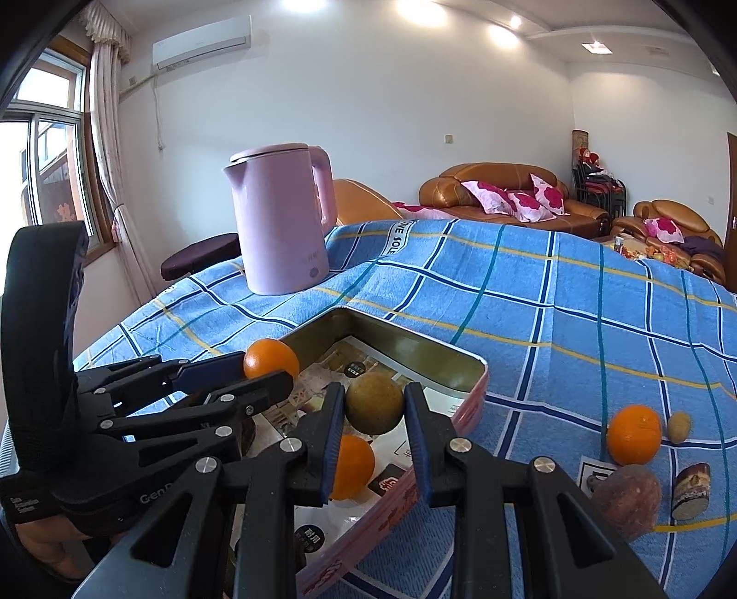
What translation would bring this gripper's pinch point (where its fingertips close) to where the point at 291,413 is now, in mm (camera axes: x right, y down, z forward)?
(-64, 38, 78)

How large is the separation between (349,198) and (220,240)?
3.456ft

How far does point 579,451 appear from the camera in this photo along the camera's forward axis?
0.452 ft

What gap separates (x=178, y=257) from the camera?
59.89 inches

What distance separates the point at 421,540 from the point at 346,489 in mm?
52

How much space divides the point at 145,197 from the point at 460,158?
2.814 meters

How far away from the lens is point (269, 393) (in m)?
0.140

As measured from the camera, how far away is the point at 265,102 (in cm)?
157.6

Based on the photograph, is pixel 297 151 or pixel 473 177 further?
pixel 473 177

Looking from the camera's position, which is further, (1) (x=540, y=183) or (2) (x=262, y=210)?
(1) (x=540, y=183)

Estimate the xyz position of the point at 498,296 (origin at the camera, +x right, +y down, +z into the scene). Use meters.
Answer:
(0.151, -0.024, 0.313)

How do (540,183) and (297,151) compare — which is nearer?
(297,151)

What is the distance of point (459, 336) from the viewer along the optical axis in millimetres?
269

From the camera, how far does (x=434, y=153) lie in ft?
7.402

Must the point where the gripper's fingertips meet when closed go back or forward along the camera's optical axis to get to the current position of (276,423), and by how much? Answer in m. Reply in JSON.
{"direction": "forward", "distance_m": 0.069}

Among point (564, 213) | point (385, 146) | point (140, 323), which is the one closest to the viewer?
point (140, 323)

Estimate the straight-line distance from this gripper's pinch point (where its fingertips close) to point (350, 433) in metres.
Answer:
0.067

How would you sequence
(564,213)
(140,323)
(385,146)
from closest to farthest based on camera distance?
(140,323)
(385,146)
(564,213)

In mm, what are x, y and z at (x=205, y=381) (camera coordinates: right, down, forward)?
(-103, 39, 150)

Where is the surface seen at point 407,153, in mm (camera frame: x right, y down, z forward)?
(318, -1448, 2180)

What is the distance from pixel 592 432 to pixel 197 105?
2.543 m

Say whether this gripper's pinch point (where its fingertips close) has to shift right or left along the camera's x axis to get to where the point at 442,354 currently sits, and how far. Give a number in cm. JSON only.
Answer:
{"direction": "right", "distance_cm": 4.9}

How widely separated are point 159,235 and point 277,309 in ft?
6.999

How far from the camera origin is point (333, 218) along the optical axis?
1.582 ft

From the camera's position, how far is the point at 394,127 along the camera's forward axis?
2028 mm

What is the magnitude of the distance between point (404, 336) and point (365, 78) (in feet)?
8.248

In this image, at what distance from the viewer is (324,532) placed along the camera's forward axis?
4.90 inches
